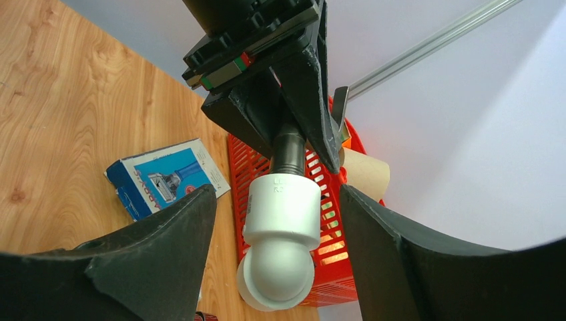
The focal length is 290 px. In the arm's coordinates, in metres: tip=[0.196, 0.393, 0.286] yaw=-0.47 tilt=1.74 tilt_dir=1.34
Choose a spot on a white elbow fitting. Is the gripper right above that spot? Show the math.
White elbow fitting: pixel (281, 227)
Where the gripper would land: (268, 193)
Offset right in the picture ≈ 0.002 m
Offset up in the picture ≈ -0.026 m
Picture right, in the arm's axes = (cos(yaw), sin(yaw)) = (cos(-0.47), sin(-0.47)) = (0.892, -0.453)
Picture up, in the arm's axes = (-sin(yaw), cos(yaw)) = (0.453, 0.892)
Move = offset right × picture right + offset up × picture up = 0.002 × (0.892, -0.453) + (-0.026) × (0.453, 0.892) = (-0.010, -0.024) m
New position = tip + move = (0.196, 0.393) + (-0.010, -0.024) = (0.186, 0.369) m
Distance to move = √((-0.010)² + (-0.024)²) = 0.026 m
Lined up (within 0.02 m)? 0.026 ≥ 0.02, so no
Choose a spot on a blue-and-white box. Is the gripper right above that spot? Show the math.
Blue-and-white box: pixel (154, 176)
Where the gripper would land: (268, 193)
Offset right in the picture ≈ 0.017 m (measured in the arm's xy plane; from this camera angle, the point appears left of the landing spot)
Offset up in the picture ≈ 0.206 m
Picture right, in the arm's axes = (cos(yaw), sin(yaw)) = (cos(-0.47), sin(-0.47)) = (0.892, -0.453)
Picture up, in the arm's axes = (-sin(yaw), cos(yaw)) = (0.453, 0.892)
Move = offset right × picture right + offset up × picture up = 0.017 × (0.892, -0.453) + 0.206 × (0.453, 0.892) = (0.108, 0.176) m
New position = tip + move = (0.196, 0.393) + (0.108, 0.176) = (0.304, 0.569) m
Distance to move = √(0.108² + 0.176²) = 0.206 m
Lined up (within 0.02 m)? 0.206 ≥ 0.02, so no
